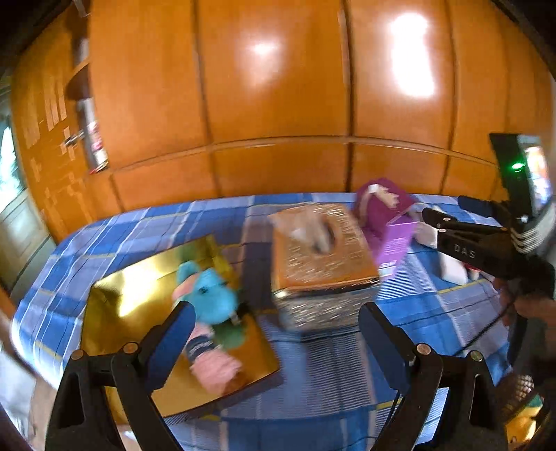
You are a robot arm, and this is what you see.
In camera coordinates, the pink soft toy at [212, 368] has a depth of 7.8 inches.
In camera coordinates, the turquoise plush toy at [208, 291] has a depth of 10.3 inches.
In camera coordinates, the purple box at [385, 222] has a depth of 10.0 inches.
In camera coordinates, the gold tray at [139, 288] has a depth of 13.7 inches.
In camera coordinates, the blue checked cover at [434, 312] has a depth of 10.1 inches.
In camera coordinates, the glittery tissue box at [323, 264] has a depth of 8.9 inches.
